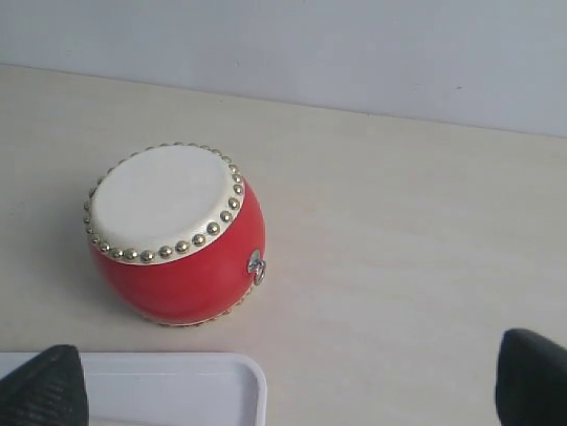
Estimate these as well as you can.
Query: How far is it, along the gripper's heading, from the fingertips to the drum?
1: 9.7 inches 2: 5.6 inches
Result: 1
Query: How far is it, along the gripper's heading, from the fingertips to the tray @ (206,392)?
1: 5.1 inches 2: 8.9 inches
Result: 2
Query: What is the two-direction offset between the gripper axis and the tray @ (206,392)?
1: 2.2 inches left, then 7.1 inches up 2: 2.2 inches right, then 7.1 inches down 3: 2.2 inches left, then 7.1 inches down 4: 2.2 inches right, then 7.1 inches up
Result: 3
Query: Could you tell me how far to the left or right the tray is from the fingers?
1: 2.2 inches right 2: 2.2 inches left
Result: 2
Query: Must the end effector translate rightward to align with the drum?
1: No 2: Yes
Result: 1
